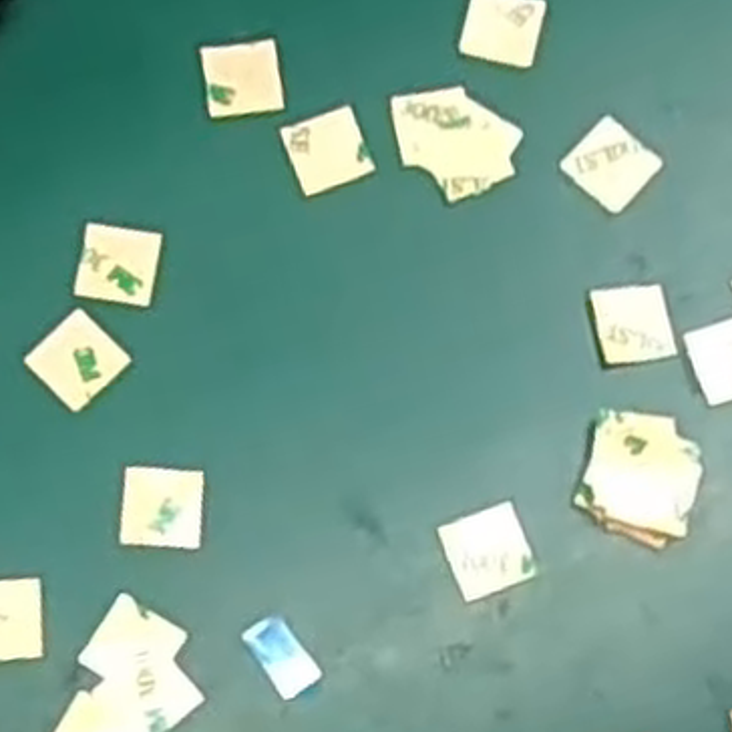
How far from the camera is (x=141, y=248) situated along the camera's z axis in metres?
0.30

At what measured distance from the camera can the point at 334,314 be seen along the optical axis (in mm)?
295

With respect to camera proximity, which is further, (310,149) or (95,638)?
(310,149)

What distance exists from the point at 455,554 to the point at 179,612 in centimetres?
5.4

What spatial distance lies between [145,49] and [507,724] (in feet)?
0.51

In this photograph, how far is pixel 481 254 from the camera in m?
0.30

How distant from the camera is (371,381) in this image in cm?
29.1

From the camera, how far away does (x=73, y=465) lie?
28.3 centimetres

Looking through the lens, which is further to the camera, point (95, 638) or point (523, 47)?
point (523, 47)

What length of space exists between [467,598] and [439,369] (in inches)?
1.81

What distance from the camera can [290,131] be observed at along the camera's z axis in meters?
0.30

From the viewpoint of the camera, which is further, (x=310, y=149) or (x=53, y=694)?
(x=310, y=149)

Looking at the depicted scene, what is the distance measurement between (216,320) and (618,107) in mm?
94

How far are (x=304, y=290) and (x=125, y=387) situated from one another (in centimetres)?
4.1

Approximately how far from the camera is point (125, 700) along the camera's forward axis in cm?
27.0

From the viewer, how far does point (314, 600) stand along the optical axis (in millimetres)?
278

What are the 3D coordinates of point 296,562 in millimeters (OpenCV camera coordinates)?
(-13, 38, 280)

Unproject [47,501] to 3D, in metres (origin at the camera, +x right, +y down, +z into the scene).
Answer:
(-0.062, 0.026, 0.280)

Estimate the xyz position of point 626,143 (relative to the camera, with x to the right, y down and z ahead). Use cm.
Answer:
(5.3, -4.5, 30.7)

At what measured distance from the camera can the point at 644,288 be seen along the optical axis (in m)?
0.30

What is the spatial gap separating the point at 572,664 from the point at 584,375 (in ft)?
0.19
